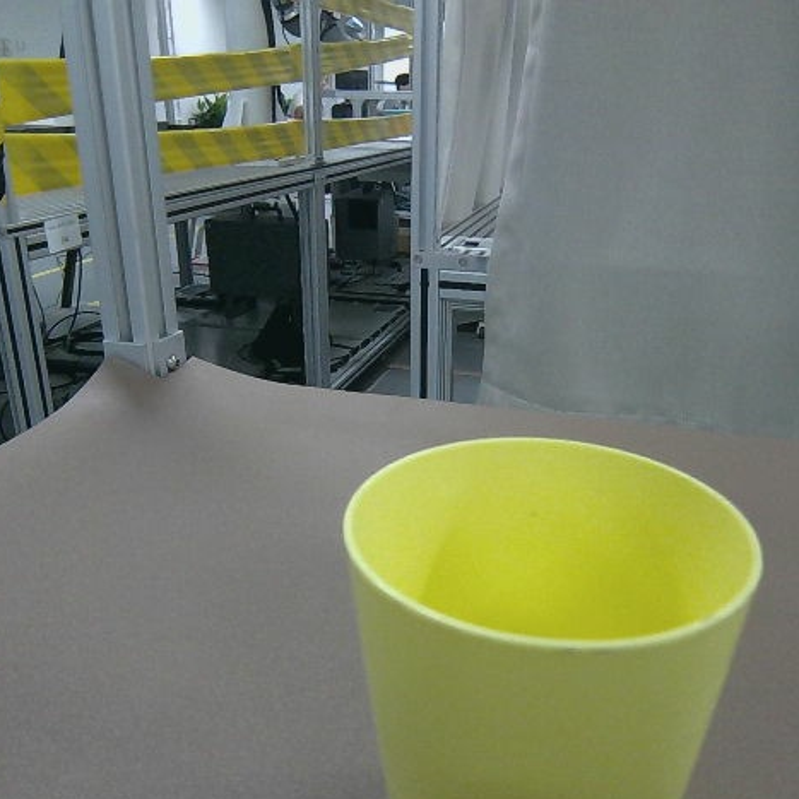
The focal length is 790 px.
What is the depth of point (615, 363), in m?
1.007
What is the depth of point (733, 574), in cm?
15.3
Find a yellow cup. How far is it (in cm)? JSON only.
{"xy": [553, 589], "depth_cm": 19.7}
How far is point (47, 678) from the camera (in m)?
0.246
